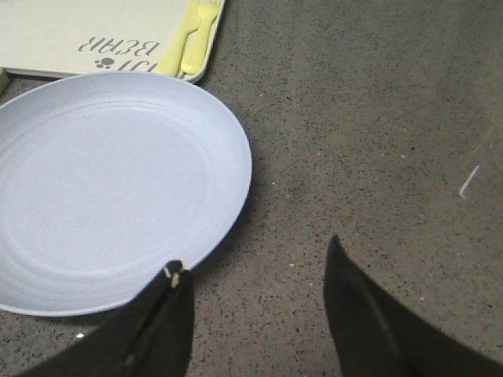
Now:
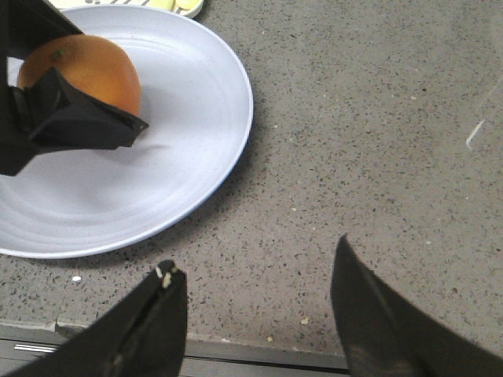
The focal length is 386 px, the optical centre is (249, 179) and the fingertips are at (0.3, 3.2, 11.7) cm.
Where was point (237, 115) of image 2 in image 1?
[237, 173]
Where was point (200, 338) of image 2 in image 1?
out of view
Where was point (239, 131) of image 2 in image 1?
[239, 189]
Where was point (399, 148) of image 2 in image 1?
[391, 205]
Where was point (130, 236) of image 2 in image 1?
[131, 294]
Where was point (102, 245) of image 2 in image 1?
[105, 303]
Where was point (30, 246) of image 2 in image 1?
[35, 303]
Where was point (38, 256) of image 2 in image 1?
[42, 314]
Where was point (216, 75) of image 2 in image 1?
[217, 135]
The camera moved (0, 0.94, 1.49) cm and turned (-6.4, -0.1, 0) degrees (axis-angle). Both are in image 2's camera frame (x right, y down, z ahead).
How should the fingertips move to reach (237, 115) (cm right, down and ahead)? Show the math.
Same point in image 1: (237, 173)
Lens distortion: small
With the camera's turn undone = (237, 173) rotated by (6.4, 0.1, 0) degrees = (238, 130)
Parallax in y = 130 - 115 = 15 px
Pixels from centre = 130 - 179 = -49 px
Depth = (focal length * move down - pixels from centre * move ahead) / parallax = (386 * 0.94 - (-49) * 1.49) / 15 = (362.84 - (-73.01)) / 15 = 435.85 / 15 = 29.1 cm
Right of the camera = (x - centre x) * depth / focal length = (237 - 249) * 29.1 / 386 = -0.9 cm
Down from the camera = (y - centre y) * depth / focal length = (115 - 179) * 29.1 / 386 = -4.8 cm
From the fingertips = (right, down, depth) - fingertips = (-0.9, -4.8, 29.1) - (0.3, 3.2, 11.7) = (-1.2, -8.0, 17.4) cm
Between the fingers? no
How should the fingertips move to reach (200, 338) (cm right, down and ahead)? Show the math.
Same point in image 1: out of view, so can't triangulate
Depth by eye ≈ 21.8 cm
Right of the camera = (x - centre x) * depth / focal length = (200 - 249) * 21.8 / 386 = -2.8 cm
Down from the camera = (y - centre y) * depth / focal length = (338 - 179) * 21.8 / 386 = 9.0 cm
From the fingertips = (right, down, depth) - fingertips = (-2.8, 9.0, 21.8) - (0.3, 3.2, 11.7) = (-3.1, 5.8, 10.1) cm
Between the fingers? no
